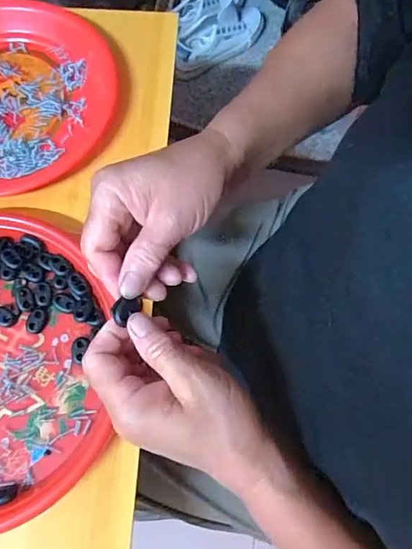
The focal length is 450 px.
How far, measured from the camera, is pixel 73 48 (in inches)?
17.53

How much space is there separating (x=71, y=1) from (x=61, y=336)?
34.07 inches

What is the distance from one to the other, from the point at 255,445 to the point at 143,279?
0.356ft

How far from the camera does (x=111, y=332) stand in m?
0.263

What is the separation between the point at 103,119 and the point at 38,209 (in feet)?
0.362

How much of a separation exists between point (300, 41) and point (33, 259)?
10.61 inches

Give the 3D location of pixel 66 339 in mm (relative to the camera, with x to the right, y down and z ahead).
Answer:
(-116, 52, 353)

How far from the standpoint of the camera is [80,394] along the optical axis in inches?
13.40

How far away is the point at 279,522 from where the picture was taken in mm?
244

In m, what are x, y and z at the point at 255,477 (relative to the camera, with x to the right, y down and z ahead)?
(0.023, 0.105, 0.237)

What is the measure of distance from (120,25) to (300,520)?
0.482 metres

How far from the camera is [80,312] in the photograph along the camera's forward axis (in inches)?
13.80

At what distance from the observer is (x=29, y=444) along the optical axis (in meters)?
0.325

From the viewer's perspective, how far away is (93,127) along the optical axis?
419 mm

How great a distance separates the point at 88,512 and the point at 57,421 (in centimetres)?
7.0

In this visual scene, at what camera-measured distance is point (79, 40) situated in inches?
17.68

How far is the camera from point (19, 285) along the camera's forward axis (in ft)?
1.182

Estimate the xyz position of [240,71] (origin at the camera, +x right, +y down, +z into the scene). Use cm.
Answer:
(6.9, -46.0, 101.9)
